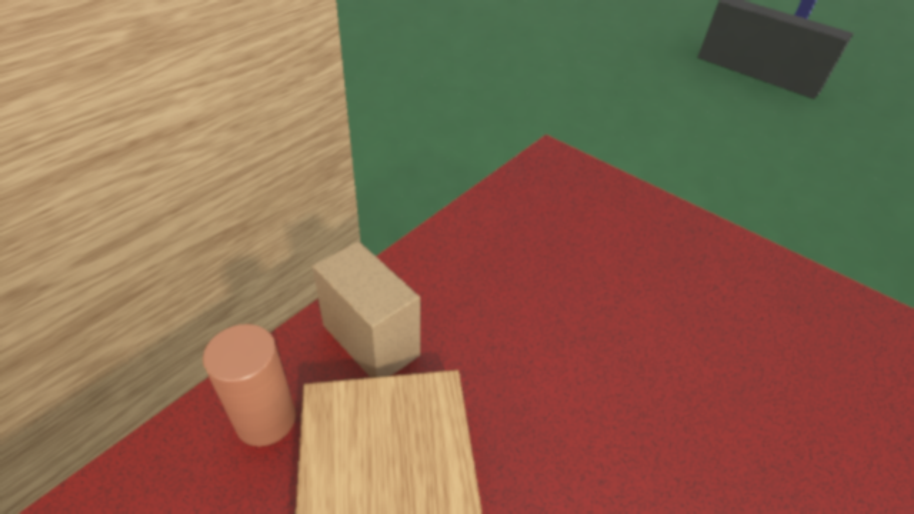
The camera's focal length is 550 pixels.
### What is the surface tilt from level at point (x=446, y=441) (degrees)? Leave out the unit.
0

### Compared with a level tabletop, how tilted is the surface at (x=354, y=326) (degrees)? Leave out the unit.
90

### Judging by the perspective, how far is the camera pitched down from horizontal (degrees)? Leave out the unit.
45

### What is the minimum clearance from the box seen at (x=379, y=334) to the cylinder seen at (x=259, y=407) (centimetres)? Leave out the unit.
5.1

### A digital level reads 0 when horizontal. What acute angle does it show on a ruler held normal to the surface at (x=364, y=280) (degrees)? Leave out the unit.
90

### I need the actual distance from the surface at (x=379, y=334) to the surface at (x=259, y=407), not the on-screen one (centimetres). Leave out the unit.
8.0

